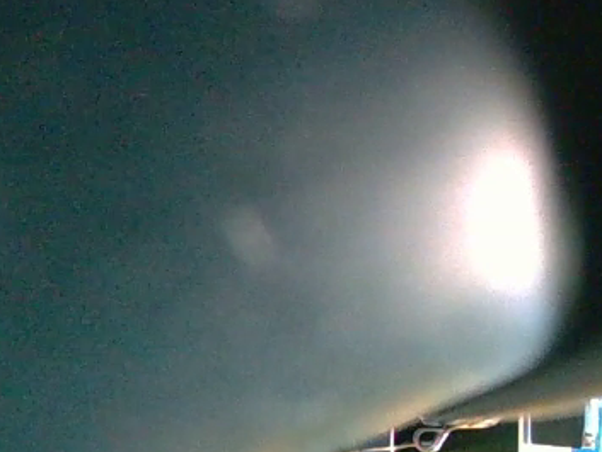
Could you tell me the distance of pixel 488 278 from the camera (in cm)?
6.0

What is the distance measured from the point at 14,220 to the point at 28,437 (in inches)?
0.73

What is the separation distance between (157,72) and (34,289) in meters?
0.02

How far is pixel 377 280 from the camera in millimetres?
57

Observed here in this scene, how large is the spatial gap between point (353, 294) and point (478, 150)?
0.62 inches

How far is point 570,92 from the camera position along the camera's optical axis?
0.05 meters

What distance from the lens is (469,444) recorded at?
19.7cm

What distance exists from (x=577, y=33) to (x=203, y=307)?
1.44 inches

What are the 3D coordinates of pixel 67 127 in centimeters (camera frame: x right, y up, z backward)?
(-1.6, 0.7, -4.6)

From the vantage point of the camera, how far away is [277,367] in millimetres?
58

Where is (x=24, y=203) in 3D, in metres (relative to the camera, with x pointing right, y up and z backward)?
(-0.019, 0.001, -0.047)

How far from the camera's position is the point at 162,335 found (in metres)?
0.05

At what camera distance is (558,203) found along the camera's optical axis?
59 millimetres

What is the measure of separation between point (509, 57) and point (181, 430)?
42 mm

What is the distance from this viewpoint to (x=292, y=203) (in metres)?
0.05

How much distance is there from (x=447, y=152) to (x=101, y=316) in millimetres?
30

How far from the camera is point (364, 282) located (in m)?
0.06

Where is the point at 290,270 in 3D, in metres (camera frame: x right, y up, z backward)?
(-0.001, -0.004, -0.054)
